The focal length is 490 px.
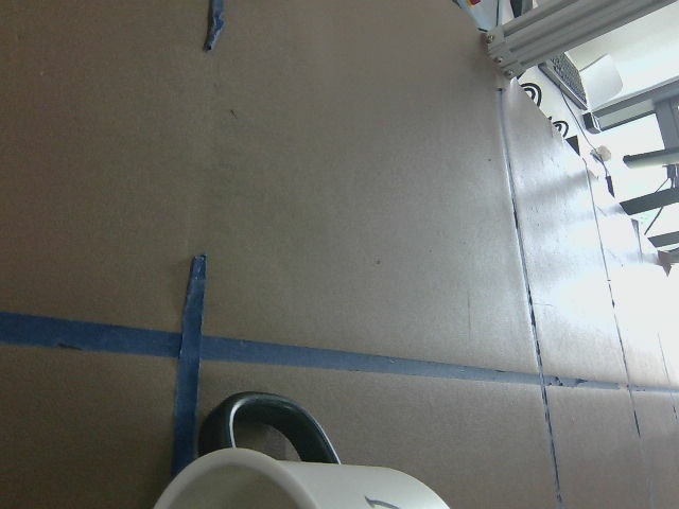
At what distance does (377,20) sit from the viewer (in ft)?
1.28

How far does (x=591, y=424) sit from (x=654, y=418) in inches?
15.36

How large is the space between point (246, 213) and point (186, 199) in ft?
0.11

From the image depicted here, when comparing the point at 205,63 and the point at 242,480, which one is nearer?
the point at 242,480

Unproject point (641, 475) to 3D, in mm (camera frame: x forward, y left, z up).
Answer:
(709, -437, -318)

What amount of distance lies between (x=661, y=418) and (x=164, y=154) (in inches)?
40.59

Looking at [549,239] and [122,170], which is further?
[549,239]

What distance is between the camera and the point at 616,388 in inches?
27.82

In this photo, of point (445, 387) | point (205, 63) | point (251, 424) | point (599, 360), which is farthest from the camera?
point (599, 360)

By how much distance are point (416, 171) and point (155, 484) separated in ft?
0.94

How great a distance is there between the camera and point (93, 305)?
0.18 m

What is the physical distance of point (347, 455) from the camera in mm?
259

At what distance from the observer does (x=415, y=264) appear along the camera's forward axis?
355 mm

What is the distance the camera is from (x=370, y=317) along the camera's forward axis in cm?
30.0

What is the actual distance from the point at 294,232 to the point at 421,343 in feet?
0.43

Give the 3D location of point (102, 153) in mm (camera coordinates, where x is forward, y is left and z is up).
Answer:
(192, 92, 40)

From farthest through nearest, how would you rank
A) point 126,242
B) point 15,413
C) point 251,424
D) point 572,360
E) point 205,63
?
point 572,360, point 205,63, point 251,424, point 126,242, point 15,413

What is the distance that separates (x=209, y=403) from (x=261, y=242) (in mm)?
81

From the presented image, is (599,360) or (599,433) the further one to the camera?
(599,360)

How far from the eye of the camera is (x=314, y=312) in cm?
26.4

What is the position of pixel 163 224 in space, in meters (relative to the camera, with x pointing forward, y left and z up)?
(0.206, 0.073, 0.014)

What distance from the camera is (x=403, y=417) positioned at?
0.30 meters

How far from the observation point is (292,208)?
0.880 feet
